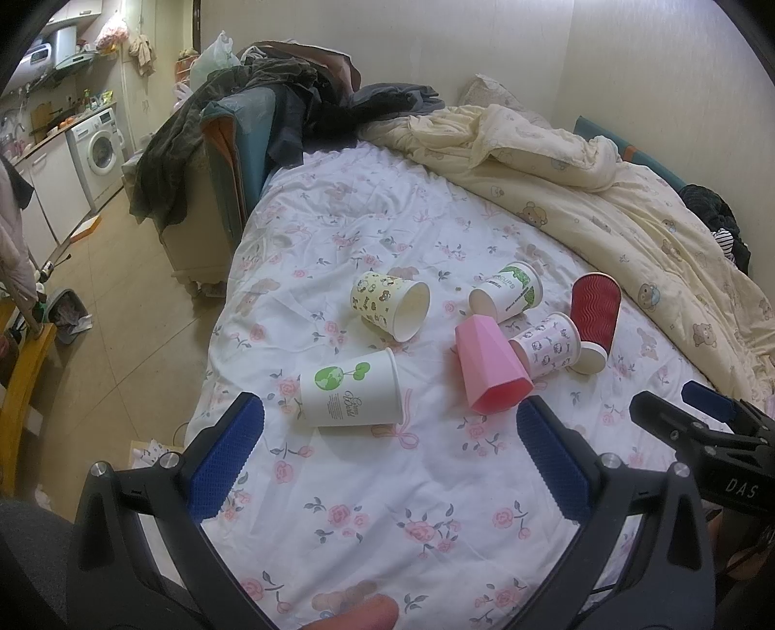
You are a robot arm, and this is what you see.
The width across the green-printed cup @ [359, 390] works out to 6 centimetres.
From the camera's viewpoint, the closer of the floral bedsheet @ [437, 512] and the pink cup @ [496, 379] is the floral bedsheet.
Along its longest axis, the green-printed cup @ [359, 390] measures 8 centimetres.
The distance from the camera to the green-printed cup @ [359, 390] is 23 centimetres.
